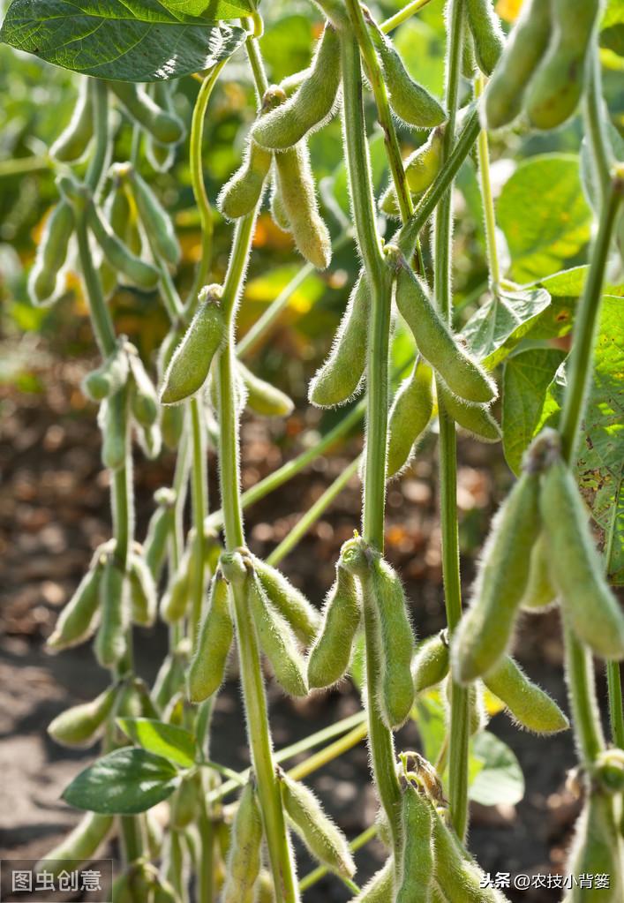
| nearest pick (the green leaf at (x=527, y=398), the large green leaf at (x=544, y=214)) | the green leaf |
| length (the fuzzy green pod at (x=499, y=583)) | 4.9 cm |
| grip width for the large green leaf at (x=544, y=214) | 5.3 cm |
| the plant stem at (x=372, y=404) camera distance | 41.0 cm |
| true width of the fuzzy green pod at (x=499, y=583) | 1.1 cm |
